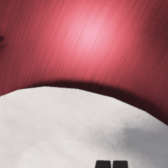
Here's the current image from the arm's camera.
How far into the scene is the plate near x=65, y=151, counting from the camera? Answer: 15.0 centimetres
Kindly provide the distance between the plate near x=65, y=151 and the spot at x=120, y=65. Answer: 9.1 centimetres
Please tell me the depth of the spot at x=67, y=107 as seen from the camera. Answer: 11.8 centimetres
please estimate depth for the spot at x=120, y=65 Answer: 12.1 centimetres
How far is the spot at x=59, y=81 from me, looking through this camera? Answer: 13.5 centimetres
